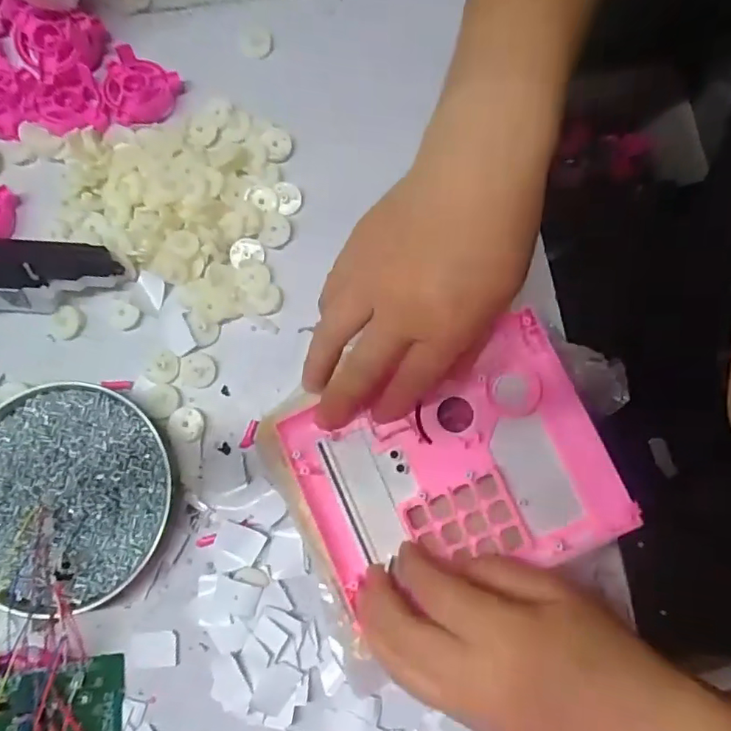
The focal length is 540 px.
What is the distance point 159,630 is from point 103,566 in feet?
0.17

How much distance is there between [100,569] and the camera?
32.9 centimetres

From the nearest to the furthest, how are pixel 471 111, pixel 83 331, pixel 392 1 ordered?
pixel 471 111, pixel 83 331, pixel 392 1

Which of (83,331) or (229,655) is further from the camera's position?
(83,331)

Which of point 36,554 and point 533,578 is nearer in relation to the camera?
point 533,578

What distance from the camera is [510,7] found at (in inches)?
9.43

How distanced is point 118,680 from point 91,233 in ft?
0.95

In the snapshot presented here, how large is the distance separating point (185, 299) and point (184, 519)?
146 millimetres

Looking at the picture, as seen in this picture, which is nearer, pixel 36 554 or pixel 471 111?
pixel 471 111

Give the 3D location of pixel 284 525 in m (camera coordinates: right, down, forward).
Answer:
(-0.051, 0.101, 0.339)

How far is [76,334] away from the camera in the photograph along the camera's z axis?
0.37 meters

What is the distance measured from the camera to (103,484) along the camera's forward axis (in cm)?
33.7

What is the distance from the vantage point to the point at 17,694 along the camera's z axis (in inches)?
11.91

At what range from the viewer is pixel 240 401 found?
0.36 metres

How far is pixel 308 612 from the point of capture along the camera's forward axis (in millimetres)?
331

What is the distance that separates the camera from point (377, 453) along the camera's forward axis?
314 mm

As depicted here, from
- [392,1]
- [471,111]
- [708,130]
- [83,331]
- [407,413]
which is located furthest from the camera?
[708,130]

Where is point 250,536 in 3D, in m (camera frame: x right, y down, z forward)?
(-0.073, 0.108, 0.339)

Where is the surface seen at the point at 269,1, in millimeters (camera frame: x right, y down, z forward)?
(-75, -285, 420)

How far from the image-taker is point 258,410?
0.36 metres

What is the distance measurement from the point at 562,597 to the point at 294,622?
161mm

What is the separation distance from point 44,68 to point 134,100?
0.07 metres

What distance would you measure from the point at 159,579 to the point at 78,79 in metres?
0.36
